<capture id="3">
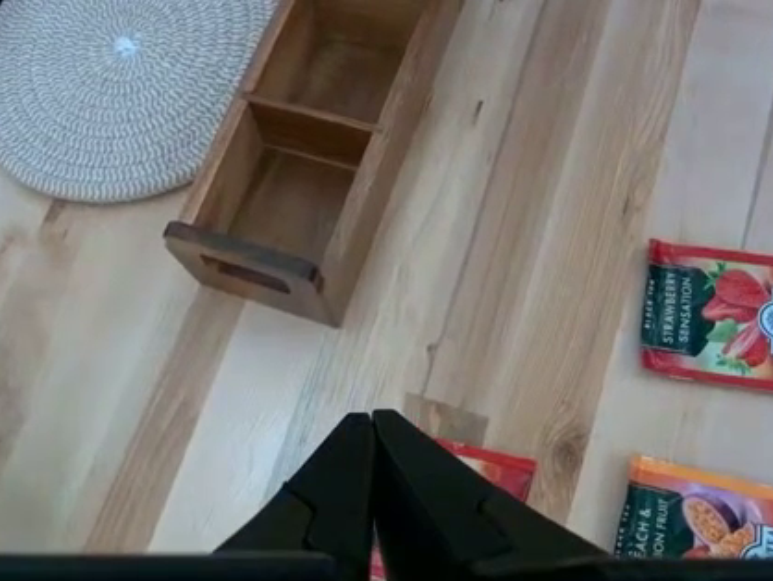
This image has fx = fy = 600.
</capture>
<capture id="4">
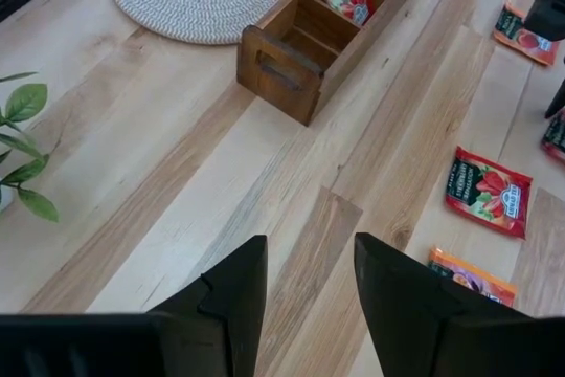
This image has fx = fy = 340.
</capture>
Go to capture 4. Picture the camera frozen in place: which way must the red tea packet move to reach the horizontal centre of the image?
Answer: Left
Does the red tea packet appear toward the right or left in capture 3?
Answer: Right
